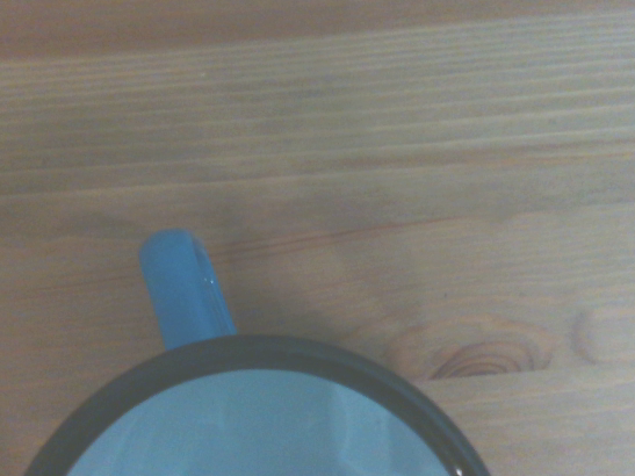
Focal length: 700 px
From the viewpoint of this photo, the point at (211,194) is 20.3 cm away.
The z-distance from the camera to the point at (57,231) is 20.0 cm.
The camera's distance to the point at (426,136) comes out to 20.9 cm.
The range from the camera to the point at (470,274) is 20.5 cm.
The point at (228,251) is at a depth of 20.2 cm.
